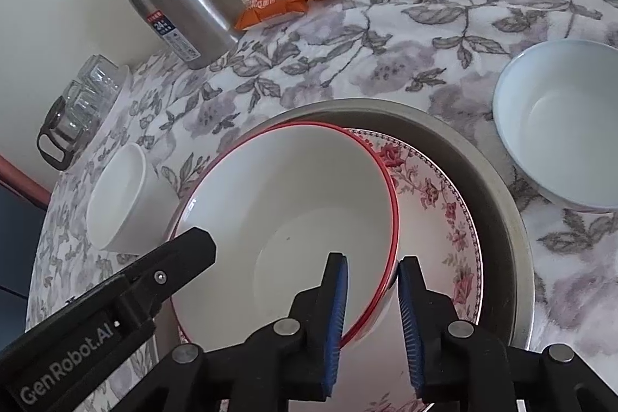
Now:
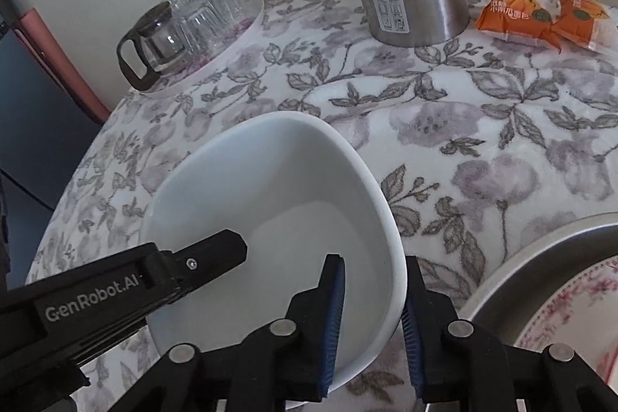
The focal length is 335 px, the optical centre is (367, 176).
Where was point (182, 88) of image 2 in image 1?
[87, 157]
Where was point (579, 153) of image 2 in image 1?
[308, 87]
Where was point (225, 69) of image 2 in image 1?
[109, 132]
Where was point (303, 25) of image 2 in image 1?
[152, 77]
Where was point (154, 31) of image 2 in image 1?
[58, 121]
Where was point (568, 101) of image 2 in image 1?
[306, 51]
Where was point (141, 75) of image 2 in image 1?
[61, 158]
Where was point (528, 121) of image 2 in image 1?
[270, 82]
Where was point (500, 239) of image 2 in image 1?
hidden
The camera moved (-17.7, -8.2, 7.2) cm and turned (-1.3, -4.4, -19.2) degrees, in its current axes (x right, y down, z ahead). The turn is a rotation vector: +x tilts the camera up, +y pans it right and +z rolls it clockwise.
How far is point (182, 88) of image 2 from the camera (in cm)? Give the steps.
Same point in image 1: (87, 157)
Lens distortion: too large to triangulate
Depth by eye ~ 43.8 cm
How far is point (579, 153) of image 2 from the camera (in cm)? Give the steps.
Same point in image 1: (308, 87)
Lens distortion: too large to triangulate
Depth by eye ~ 23.7 cm
